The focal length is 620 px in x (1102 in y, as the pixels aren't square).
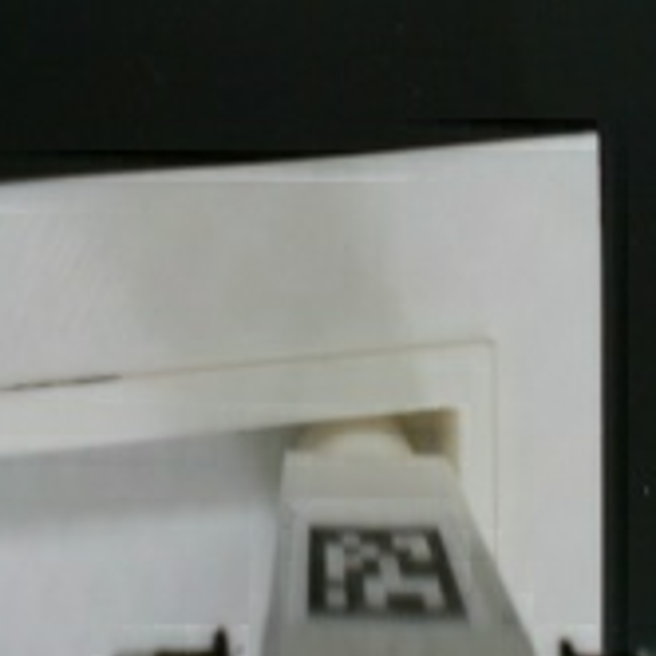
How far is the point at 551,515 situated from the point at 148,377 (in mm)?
78

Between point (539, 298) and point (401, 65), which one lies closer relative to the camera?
point (539, 298)

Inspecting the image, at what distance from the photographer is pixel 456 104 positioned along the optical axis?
0.143 metres

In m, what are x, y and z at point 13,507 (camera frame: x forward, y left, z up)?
(0.145, 0.072, -0.023)

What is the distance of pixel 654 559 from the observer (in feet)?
0.491

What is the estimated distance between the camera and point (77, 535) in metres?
0.145

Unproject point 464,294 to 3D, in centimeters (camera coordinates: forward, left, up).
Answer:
(11.7, -2.6, 0.4)

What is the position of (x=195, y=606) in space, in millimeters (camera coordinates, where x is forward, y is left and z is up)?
(147, 31, -37)

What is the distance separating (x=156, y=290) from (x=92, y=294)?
0.011 m

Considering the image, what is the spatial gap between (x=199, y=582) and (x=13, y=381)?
0.049 metres

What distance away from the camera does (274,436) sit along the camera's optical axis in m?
0.145

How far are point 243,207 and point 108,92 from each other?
0.147 ft

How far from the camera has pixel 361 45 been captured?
14.2 cm

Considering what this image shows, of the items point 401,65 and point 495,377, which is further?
point 401,65

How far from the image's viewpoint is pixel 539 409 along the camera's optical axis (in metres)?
0.118

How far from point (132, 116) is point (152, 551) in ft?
0.183

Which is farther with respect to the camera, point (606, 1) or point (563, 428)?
point (606, 1)

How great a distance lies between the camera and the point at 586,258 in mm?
117

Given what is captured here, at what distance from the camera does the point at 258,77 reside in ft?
0.464

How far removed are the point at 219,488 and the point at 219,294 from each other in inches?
1.51

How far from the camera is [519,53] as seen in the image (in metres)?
0.142
